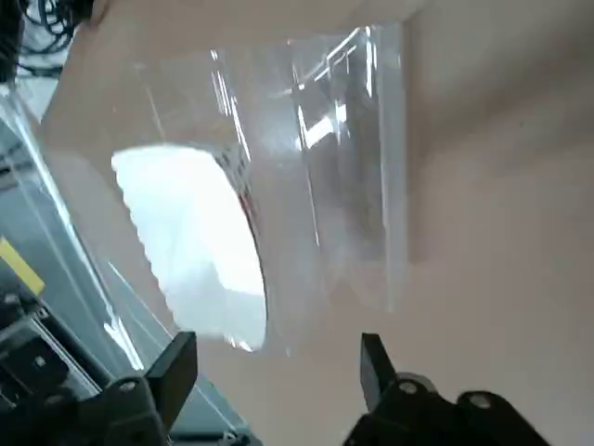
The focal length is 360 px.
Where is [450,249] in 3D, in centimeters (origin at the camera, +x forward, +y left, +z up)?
(36.0, -15.2, -2.1)

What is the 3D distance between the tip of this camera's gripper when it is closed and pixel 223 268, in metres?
0.10

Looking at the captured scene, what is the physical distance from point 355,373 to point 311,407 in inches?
5.56

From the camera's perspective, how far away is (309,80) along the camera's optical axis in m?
0.33

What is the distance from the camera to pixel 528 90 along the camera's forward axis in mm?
273

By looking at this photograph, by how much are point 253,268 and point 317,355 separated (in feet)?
1.12

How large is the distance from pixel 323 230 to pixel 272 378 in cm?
33.0

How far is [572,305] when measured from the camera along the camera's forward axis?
332 millimetres

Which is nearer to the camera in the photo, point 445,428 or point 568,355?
point 445,428

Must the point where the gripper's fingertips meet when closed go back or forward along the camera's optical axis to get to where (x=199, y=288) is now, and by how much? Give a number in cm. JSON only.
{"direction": "forward", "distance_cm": 9.5}

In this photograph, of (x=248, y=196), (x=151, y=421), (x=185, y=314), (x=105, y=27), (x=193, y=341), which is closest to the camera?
(x=151, y=421)

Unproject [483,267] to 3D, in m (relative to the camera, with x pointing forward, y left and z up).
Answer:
(0.354, -0.182, -0.038)

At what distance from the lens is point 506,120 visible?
288 millimetres

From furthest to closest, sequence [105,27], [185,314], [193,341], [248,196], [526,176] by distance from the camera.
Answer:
[105,27]
[526,176]
[185,314]
[248,196]
[193,341]

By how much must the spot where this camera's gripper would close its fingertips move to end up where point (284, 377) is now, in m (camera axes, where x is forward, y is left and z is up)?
(0.438, 0.015, -0.197)

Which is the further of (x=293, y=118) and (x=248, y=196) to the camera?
(x=293, y=118)

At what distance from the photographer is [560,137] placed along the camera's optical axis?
0.28m

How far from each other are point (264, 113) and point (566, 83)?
0.26 m

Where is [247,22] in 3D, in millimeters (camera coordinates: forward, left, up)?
(343, 49, 197)

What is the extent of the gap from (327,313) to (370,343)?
35.4 cm

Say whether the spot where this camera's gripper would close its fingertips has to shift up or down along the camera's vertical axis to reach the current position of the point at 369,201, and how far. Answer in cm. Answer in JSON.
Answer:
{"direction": "up", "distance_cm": 7.8}

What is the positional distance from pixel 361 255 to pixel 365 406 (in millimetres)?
268

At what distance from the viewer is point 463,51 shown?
0.28 metres

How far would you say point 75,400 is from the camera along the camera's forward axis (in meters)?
0.10

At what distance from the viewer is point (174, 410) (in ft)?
0.40

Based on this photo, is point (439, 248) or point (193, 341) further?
point (439, 248)

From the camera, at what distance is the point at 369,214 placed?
0.38 meters
